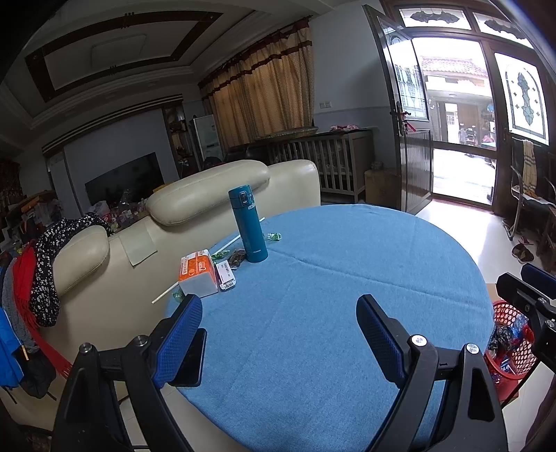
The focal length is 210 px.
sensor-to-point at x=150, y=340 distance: 0.08 m
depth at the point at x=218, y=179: 0.75 m
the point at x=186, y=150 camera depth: 4.17 m
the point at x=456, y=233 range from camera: 1.45 m
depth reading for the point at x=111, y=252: 0.55 m
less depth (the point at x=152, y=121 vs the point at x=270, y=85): The point at x=270, y=85
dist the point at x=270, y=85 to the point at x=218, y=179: 2.99 m
